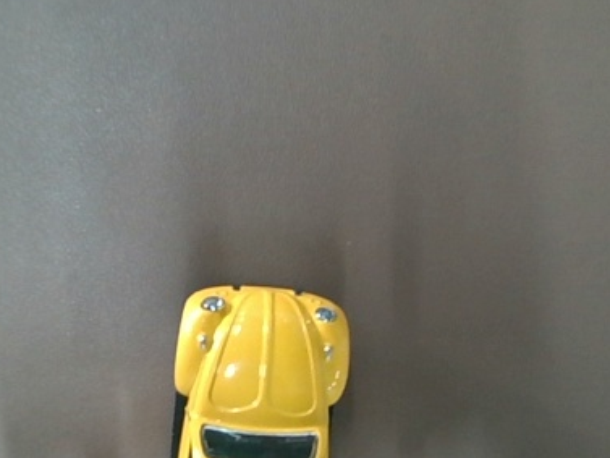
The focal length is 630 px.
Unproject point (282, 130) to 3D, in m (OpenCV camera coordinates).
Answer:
(-0.007, -0.028, 0.181)

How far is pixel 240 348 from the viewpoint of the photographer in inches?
5.88

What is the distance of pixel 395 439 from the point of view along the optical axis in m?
0.188

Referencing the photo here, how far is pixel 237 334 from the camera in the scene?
15.1cm

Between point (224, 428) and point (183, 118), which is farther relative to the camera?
point (183, 118)

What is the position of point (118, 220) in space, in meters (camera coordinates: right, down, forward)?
(-0.053, -0.002, 0.175)

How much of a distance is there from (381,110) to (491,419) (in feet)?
0.326

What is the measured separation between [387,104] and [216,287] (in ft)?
0.237

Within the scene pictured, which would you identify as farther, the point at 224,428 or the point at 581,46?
the point at 581,46

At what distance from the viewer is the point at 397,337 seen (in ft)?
0.614

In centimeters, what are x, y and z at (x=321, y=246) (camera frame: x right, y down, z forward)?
(0.5, 0.5, 18.3)

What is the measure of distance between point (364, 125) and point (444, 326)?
6.4 cm

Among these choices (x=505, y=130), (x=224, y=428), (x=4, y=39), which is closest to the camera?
(x=224, y=428)

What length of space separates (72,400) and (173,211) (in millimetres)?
62

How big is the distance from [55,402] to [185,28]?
11.2 cm

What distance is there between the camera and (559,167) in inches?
7.60

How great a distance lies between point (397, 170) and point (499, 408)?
3.13 inches

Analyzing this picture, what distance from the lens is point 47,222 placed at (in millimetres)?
172

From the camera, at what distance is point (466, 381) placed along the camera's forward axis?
0.190 meters

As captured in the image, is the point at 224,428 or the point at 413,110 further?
the point at 413,110

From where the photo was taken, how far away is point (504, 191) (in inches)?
7.51

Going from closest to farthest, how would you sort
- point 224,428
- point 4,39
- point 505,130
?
1. point 224,428
2. point 4,39
3. point 505,130

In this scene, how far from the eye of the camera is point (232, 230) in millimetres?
180
